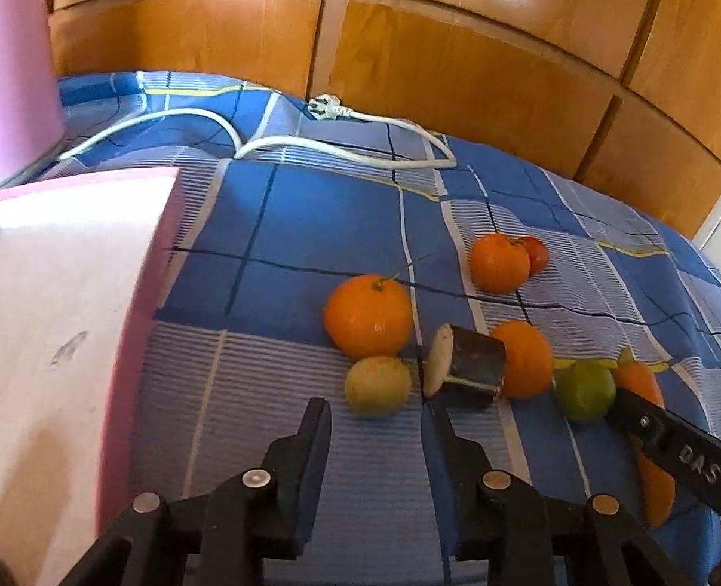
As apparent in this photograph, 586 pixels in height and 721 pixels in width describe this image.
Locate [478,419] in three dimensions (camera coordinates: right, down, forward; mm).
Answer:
(54, 57, 155)

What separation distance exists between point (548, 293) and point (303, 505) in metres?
0.226

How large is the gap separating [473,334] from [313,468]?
9.1 centimetres

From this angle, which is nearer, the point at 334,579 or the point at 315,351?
the point at 334,579

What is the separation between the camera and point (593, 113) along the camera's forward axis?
384 mm

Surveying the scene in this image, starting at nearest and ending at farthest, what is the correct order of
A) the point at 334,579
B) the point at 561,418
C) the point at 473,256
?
the point at 334,579, the point at 561,418, the point at 473,256

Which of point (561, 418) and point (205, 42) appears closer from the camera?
point (561, 418)

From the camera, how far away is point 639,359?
208 mm

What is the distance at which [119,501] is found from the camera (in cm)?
8.6

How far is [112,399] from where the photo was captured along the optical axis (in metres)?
0.093

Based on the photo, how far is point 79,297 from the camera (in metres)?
0.147

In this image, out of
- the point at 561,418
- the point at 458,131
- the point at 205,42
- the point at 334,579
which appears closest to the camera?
the point at 334,579

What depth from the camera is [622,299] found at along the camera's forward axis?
25.7 cm

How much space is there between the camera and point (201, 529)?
0.061 metres

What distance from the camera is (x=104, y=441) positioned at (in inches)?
3.24

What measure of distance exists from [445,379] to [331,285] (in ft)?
0.278

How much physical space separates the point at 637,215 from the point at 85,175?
24.37 inches

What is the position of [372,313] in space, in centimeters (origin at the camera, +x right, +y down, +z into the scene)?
(0.5, 0.9, 15.2)

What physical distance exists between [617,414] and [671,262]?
0.293 m

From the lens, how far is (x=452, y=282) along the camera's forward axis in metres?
0.222

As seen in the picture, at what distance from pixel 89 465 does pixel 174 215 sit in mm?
137

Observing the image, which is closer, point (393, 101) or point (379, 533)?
point (379, 533)

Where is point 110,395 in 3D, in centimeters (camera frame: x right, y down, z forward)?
(-7.9, 3.1, 9.3)
